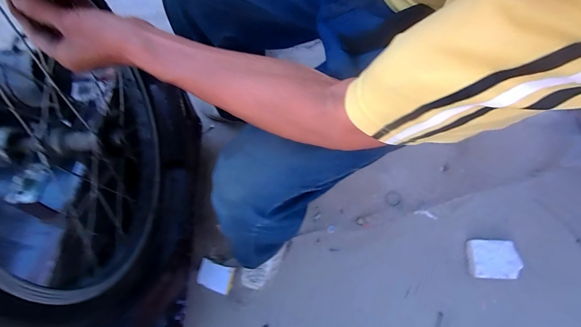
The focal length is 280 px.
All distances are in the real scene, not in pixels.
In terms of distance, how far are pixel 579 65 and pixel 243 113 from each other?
0.25 meters

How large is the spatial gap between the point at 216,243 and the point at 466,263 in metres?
0.71

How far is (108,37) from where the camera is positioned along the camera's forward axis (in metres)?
0.30

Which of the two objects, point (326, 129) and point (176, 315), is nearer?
point (326, 129)

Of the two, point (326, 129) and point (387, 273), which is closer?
point (326, 129)

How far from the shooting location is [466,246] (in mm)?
816

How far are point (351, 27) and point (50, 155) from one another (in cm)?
44.2

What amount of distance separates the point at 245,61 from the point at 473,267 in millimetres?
816

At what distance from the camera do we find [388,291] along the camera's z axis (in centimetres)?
79.7

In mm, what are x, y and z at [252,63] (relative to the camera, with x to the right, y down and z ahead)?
(-44, -113, 322)

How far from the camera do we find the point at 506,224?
839mm

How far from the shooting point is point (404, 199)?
2.841 feet

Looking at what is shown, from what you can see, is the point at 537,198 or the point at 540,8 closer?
the point at 540,8

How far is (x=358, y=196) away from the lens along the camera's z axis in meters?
0.88

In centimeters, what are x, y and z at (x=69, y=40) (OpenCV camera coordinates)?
(-24.1, -13.4, 31.0)

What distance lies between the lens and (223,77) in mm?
306

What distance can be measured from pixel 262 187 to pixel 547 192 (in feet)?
3.09

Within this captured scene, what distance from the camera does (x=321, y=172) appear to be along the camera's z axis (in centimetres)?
36.4

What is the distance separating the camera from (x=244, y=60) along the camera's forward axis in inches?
12.77

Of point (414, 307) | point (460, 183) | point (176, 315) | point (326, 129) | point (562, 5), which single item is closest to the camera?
point (562, 5)

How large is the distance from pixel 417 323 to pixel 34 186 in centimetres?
88.9

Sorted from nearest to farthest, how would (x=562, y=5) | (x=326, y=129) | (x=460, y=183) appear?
(x=562, y=5) < (x=326, y=129) < (x=460, y=183)

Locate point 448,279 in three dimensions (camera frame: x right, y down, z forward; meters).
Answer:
(0.445, 0.325, 0.798)
